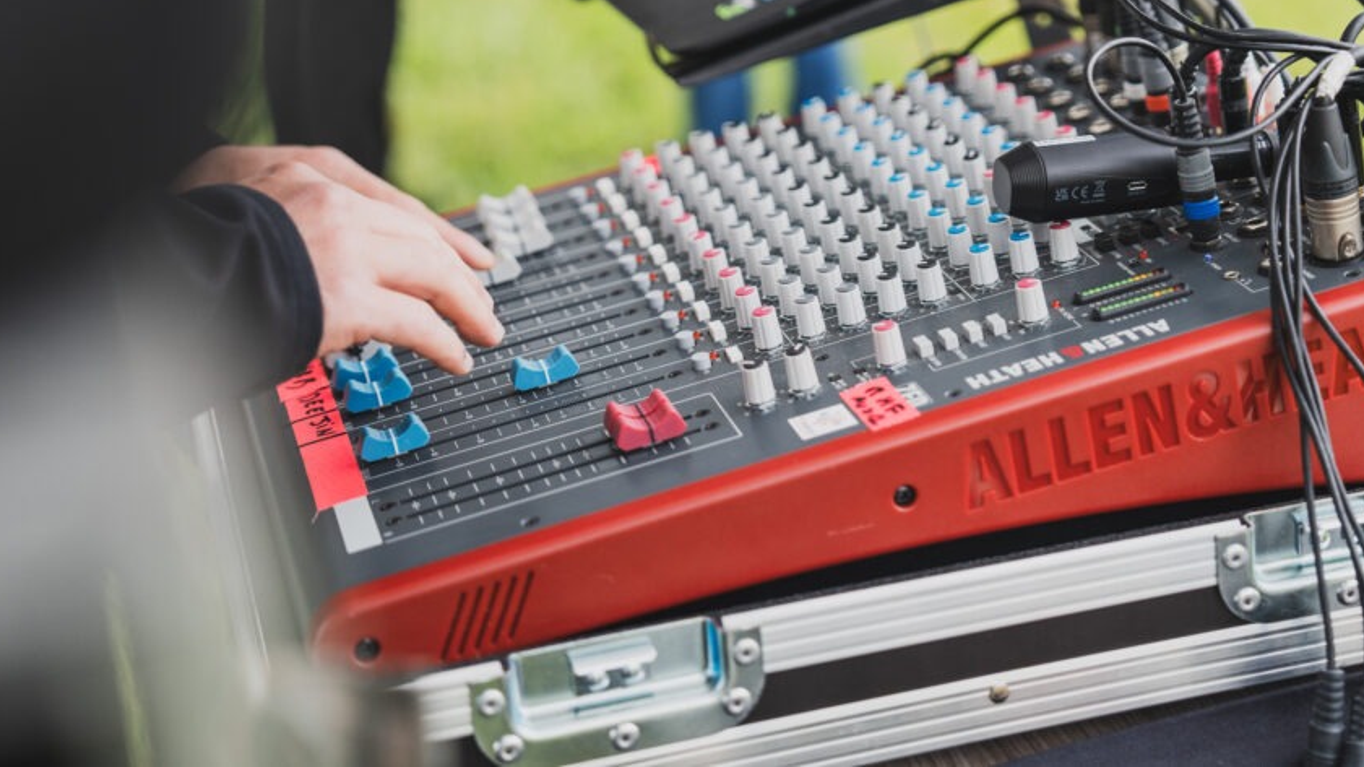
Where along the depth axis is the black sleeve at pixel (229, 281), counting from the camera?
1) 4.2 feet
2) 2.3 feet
1
